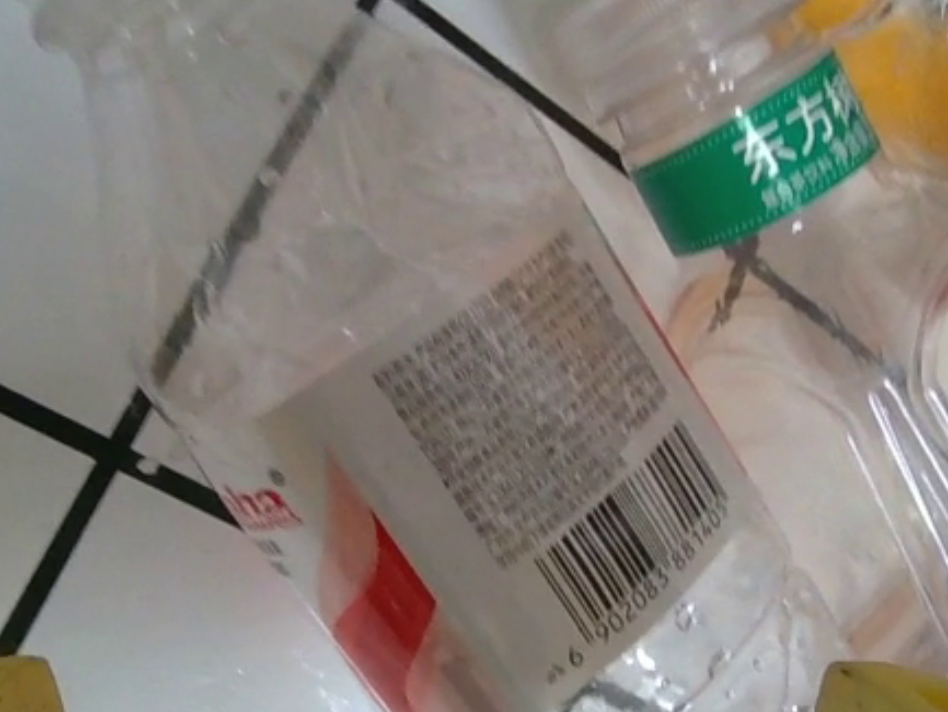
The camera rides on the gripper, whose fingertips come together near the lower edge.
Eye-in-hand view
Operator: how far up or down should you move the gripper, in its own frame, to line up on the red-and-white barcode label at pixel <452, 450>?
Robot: 23 millimetres up
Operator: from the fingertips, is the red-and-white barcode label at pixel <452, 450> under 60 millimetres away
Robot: yes
